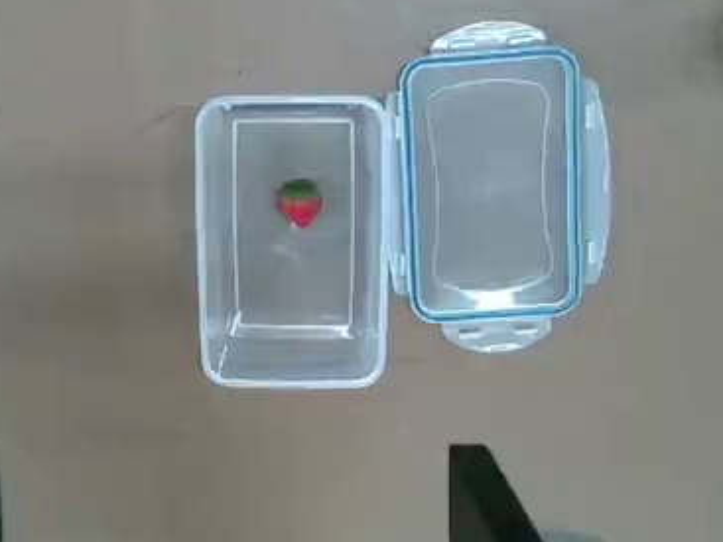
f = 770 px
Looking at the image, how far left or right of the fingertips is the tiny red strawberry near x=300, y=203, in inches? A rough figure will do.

Maybe 1 in to the right.

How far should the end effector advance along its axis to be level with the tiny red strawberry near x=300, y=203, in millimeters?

Roughly 400 mm ahead of the tips.

